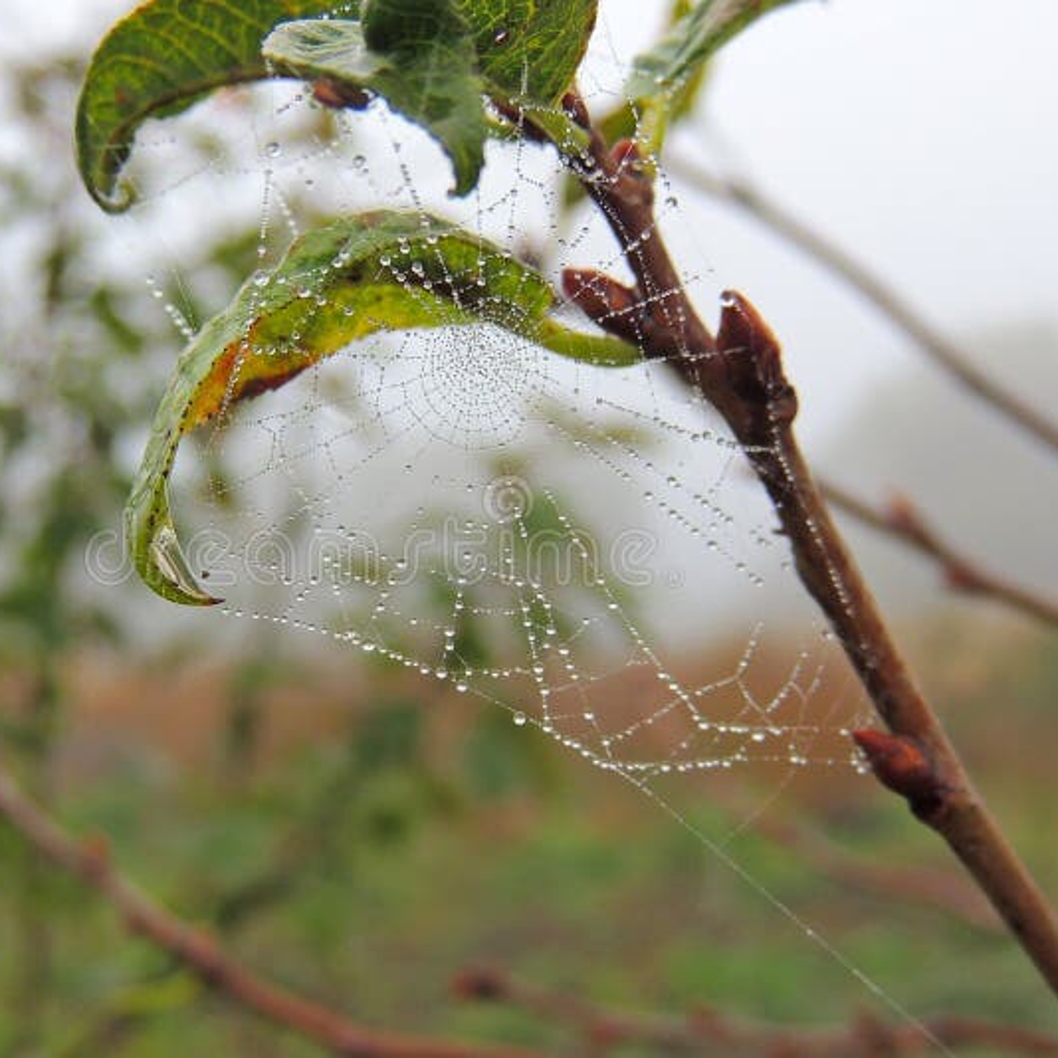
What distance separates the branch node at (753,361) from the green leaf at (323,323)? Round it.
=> 4 centimeters.
